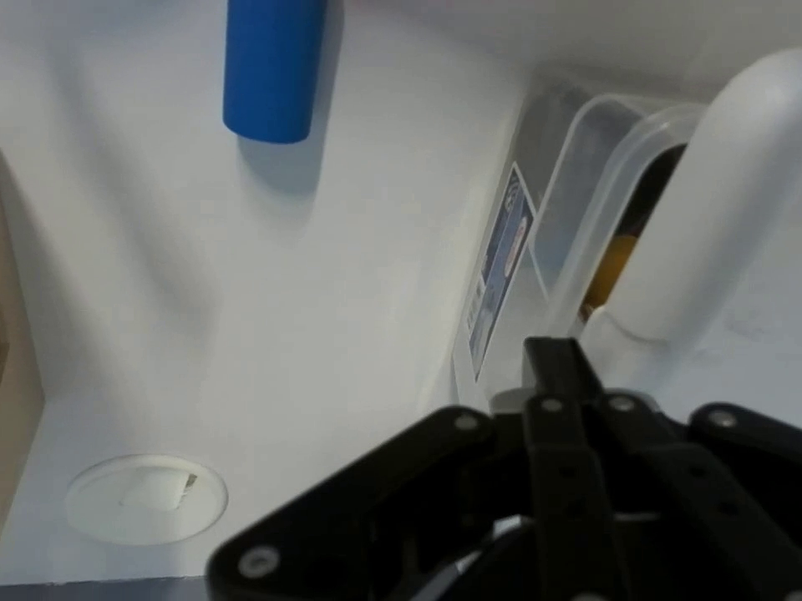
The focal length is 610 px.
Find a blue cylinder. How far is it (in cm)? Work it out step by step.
Position in the image: (271, 26)
Edge pixels: (225, 67), (318, 72)
Apparent span = √((318 - 225)² + (72 - 67)²) = 93 px
Real span ≈ 3.0 cm
Depth = focal length · real span / apparent span = 610 · 3.0 / 93 = 19.7 cm
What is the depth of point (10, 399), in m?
0.249
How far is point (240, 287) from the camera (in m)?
0.277
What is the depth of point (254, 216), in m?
0.257
